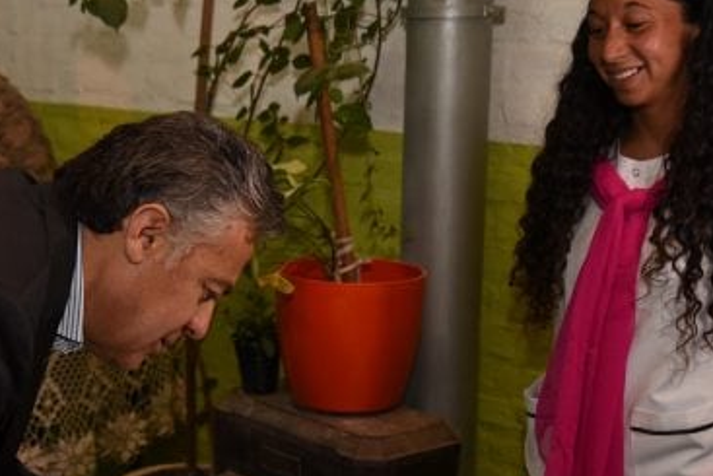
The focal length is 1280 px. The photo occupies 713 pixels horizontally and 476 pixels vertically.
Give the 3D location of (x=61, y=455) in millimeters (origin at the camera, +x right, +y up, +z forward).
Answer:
(-683, -505, 2894)

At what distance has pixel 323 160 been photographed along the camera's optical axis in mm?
2808

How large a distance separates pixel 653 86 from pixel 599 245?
24 cm

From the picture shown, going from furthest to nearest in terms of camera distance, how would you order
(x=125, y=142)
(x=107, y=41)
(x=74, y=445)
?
(x=107, y=41) > (x=74, y=445) > (x=125, y=142)

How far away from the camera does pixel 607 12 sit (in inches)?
75.3

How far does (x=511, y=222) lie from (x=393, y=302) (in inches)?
14.1

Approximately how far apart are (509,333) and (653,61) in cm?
87

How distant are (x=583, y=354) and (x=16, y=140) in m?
1.91

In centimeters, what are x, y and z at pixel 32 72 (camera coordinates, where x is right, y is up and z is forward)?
(-97, 50, 377)

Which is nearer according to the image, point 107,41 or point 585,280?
point 585,280

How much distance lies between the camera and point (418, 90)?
8.06 ft

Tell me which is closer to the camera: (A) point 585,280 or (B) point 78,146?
(A) point 585,280

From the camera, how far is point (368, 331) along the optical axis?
2.35m

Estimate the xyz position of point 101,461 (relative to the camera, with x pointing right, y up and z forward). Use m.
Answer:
(-0.70, -0.62, 3.47)

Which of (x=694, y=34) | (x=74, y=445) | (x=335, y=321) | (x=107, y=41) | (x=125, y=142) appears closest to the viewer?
(x=125, y=142)

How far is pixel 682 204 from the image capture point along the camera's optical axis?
1.83 m

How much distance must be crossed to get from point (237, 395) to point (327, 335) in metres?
0.34

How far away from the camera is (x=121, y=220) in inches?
51.1

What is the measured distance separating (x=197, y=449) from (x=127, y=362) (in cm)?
207

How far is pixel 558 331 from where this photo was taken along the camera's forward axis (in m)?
2.07

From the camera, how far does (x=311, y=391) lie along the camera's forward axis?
2.44 meters

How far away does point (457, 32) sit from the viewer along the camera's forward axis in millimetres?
2419

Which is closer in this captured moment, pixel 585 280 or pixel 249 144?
pixel 249 144
